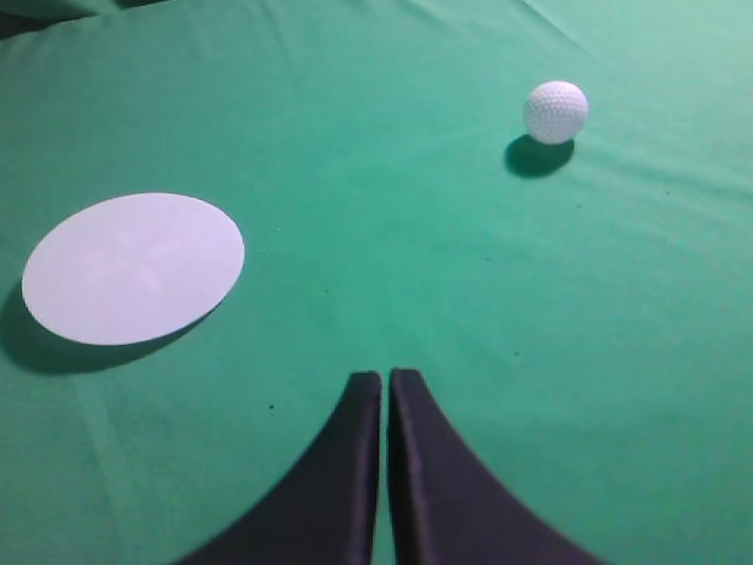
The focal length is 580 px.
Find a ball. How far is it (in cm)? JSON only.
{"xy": [557, 113], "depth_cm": 35.9}
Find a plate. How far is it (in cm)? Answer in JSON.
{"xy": [132, 266], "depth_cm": 33.1}
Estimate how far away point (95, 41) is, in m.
0.57
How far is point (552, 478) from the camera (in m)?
0.23
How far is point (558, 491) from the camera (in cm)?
23.1
